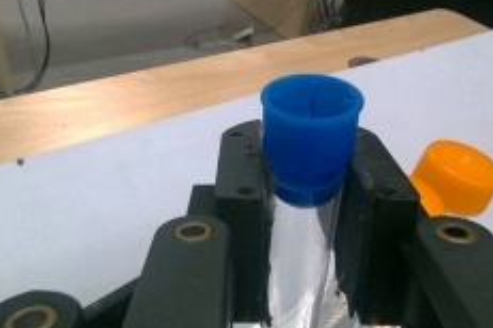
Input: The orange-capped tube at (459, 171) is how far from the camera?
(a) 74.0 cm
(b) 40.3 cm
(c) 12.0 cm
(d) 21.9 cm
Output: (c)
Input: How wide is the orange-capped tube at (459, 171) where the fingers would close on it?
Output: 2.0 cm
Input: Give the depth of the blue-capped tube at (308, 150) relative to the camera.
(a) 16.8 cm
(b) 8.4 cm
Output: (b)
